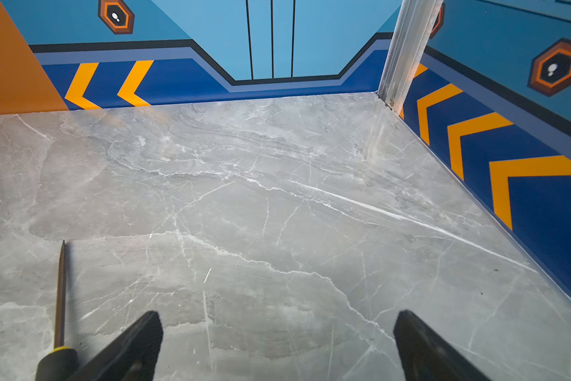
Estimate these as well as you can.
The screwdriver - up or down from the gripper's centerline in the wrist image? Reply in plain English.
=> Shift down.
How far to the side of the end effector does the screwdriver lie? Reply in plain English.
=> 13.2 cm left.
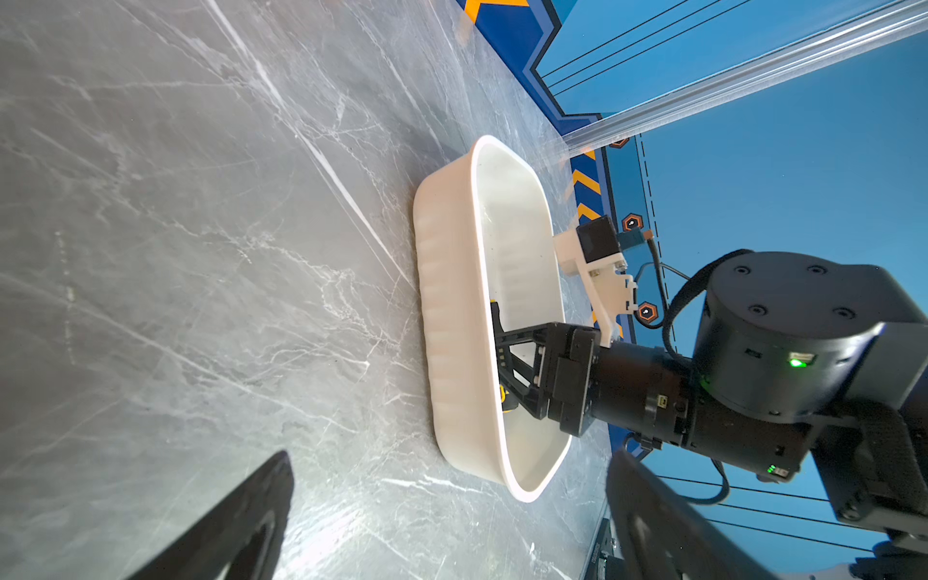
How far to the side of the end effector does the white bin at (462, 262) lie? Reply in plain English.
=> 0.8 cm right.
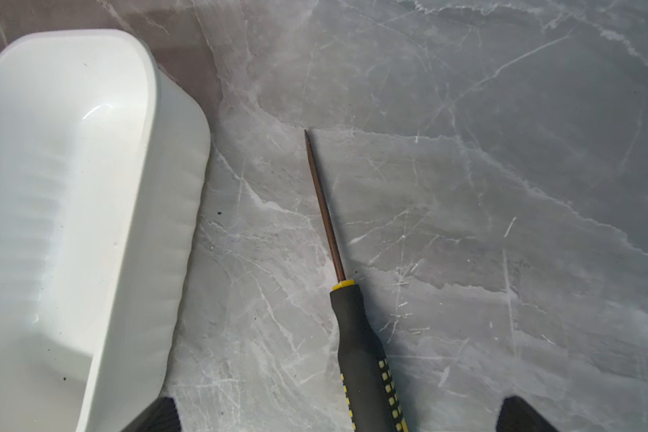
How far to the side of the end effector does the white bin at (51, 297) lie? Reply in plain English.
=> 23.1 cm left.
